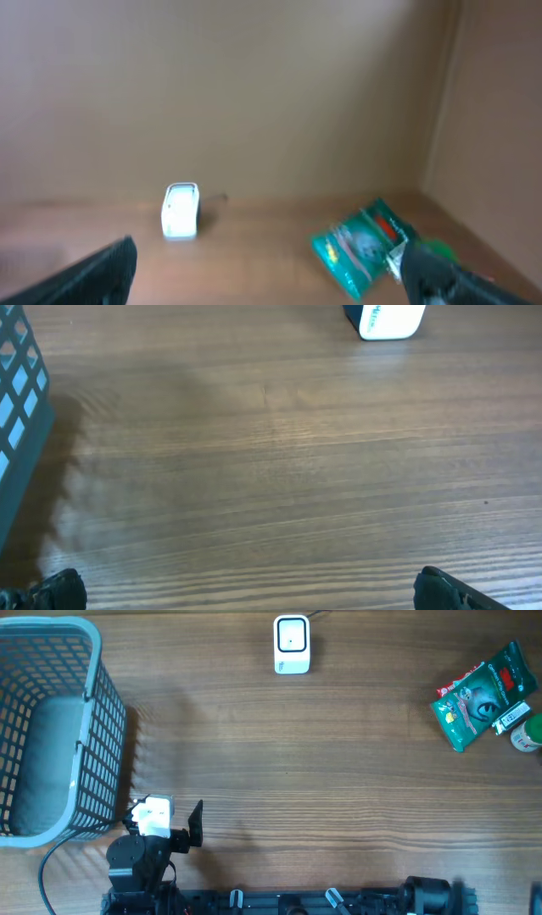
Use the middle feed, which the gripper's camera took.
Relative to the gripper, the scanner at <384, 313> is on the right.
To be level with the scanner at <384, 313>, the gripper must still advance 40.1 cm.
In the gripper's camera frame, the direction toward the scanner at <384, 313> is up.
